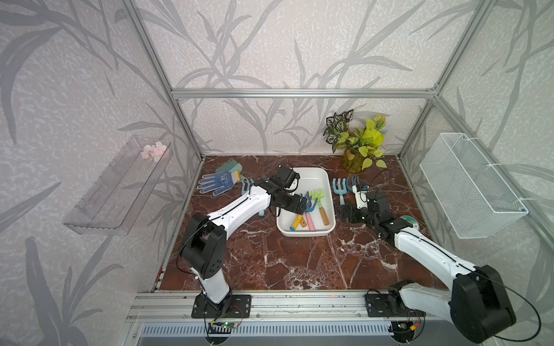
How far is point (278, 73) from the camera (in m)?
0.91
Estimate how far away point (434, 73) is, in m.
0.91
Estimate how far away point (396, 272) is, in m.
0.83
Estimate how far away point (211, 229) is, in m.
0.46
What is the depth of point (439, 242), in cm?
95.2
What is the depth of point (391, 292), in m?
0.68
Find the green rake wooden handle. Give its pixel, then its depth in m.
(320, 194), 1.047 m
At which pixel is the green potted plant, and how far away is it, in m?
(359, 148), 0.941 m
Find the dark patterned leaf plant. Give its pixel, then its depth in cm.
(336, 124), 105.5 cm
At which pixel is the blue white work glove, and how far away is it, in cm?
(215, 183), 109.9 cm
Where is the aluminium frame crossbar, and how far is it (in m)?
(176, 94), 0.952 m
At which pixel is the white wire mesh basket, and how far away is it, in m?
(466, 202), 0.789 m
